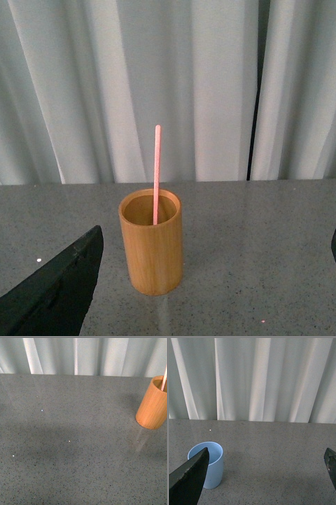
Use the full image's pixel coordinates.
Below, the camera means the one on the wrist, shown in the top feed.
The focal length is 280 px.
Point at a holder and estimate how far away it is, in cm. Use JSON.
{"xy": [153, 255], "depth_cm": 35.2}
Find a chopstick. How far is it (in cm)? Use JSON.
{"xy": [157, 176], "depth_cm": 39.4}
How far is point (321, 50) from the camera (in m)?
0.535
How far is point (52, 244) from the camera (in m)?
0.488
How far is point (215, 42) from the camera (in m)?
0.499
